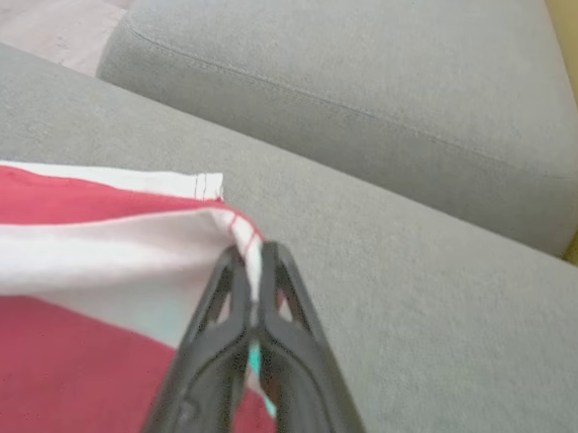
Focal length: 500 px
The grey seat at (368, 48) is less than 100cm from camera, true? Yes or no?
yes

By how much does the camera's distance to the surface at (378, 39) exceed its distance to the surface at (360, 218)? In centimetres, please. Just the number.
22.5

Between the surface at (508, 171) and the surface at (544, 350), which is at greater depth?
surface at (508, 171)

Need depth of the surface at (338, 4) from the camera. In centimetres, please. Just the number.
60.4

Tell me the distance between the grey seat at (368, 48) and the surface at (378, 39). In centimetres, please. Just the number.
2.3

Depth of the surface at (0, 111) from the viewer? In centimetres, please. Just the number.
32.3

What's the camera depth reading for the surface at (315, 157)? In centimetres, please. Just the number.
53.8

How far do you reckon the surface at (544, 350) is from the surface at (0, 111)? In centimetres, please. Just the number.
37.7

